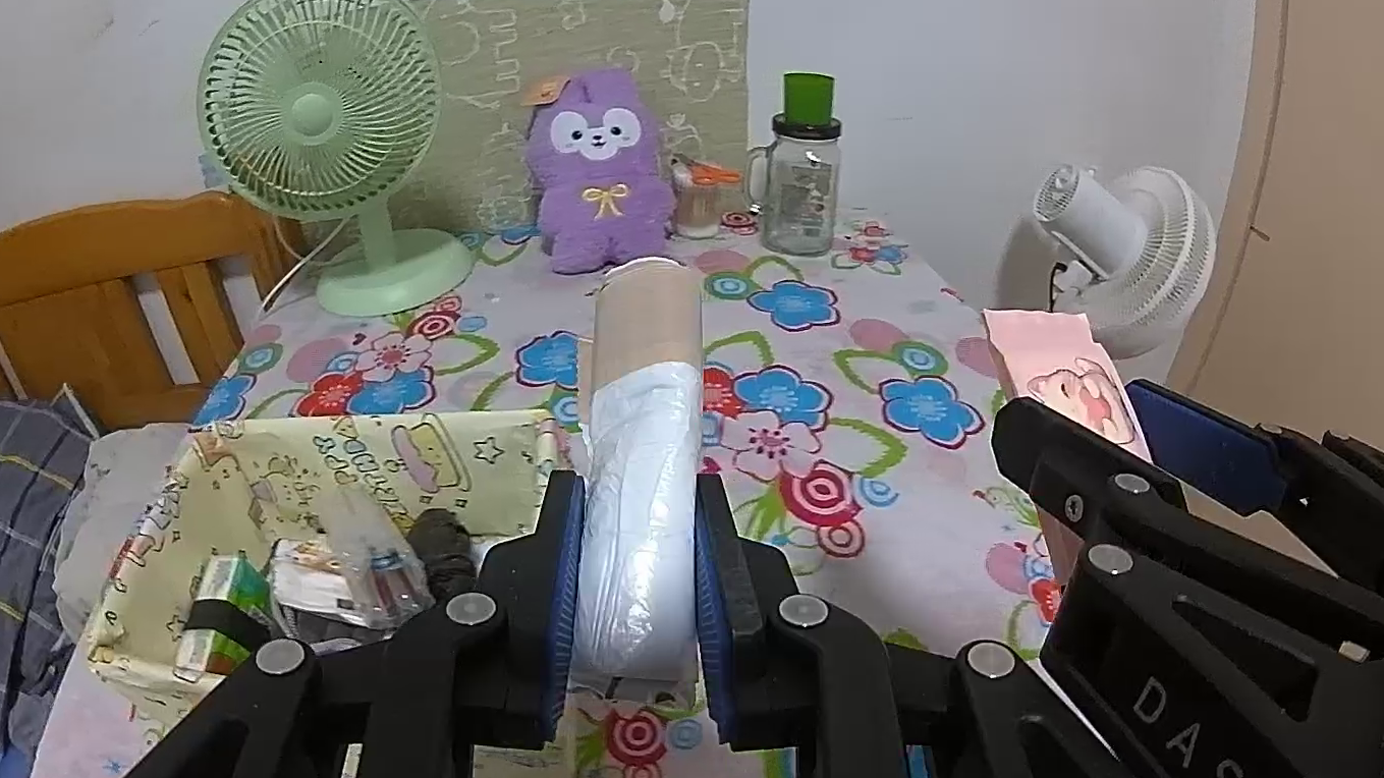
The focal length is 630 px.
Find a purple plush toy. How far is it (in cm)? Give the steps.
Location: (590, 156)
Edge pixels: (537, 183), (657, 156)
Size in pixels = √((657 − 537)² + (183 − 156)²) = 123 px
True size ≈ 12.5 cm
Depth = focal length × true size / size in pixels = 630 × 12.5 / 123 = 64.0 cm
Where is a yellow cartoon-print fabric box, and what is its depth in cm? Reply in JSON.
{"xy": [244, 482], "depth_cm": 29.3}
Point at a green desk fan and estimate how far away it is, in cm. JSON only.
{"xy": [318, 87], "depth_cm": 41.9}
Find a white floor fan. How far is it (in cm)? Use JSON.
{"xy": [1139, 238], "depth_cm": 62.4}
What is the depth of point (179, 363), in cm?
75.7
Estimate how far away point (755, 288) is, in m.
0.58
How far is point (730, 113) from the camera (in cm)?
70.4
